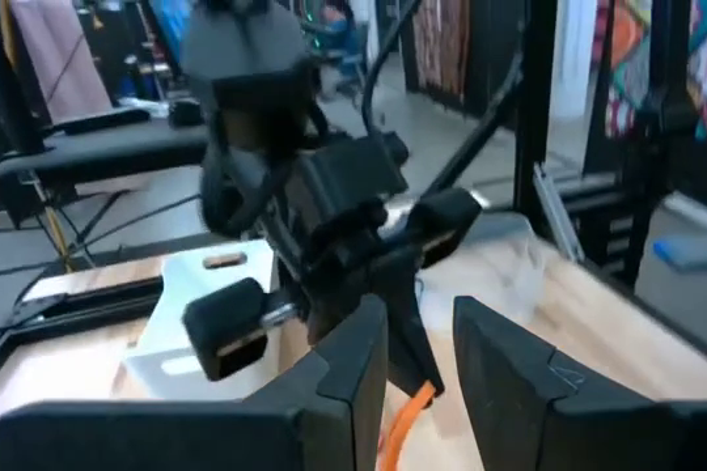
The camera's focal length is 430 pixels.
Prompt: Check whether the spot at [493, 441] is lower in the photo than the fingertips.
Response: Yes

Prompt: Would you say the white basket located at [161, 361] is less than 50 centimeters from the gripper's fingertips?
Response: Yes

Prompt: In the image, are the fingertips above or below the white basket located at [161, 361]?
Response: Above

